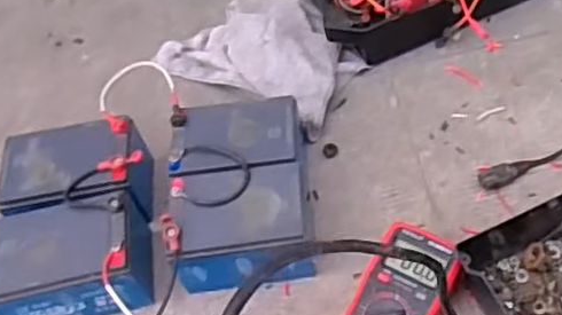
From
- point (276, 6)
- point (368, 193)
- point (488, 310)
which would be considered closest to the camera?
point (488, 310)

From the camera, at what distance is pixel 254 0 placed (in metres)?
1.133

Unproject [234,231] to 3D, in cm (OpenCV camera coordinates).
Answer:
(-4.8, 8.0, 81.4)

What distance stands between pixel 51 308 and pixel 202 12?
0.511 m

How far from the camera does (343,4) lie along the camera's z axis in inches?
41.28

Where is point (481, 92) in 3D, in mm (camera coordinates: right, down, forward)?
(271, -88, 966)

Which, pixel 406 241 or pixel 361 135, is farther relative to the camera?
pixel 361 135

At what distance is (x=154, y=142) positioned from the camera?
101.0 cm

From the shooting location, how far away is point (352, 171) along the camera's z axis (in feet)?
3.062

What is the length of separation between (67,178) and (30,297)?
143mm

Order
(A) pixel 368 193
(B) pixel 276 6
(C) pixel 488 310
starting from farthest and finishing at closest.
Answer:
1. (B) pixel 276 6
2. (A) pixel 368 193
3. (C) pixel 488 310

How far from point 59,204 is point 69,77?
307 mm

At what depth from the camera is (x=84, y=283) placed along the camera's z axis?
2.701ft

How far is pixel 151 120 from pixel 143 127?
0.051 feet

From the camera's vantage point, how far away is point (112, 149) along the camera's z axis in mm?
899

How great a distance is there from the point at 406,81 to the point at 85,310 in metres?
0.492

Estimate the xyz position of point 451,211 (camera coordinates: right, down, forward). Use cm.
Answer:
(20.7, 6.6, 87.8)

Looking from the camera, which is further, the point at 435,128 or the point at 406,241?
the point at 435,128

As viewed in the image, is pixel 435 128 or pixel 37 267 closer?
pixel 37 267

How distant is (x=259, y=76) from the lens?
0.987m

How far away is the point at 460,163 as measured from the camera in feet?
2.992

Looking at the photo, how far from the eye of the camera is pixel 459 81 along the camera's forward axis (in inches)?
38.63

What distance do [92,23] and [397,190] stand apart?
0.578m
